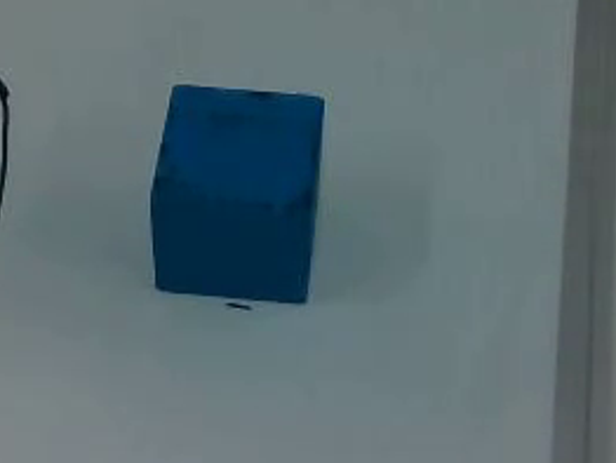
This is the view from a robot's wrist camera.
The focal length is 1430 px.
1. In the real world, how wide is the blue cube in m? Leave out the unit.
0.050
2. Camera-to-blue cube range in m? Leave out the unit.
0.431
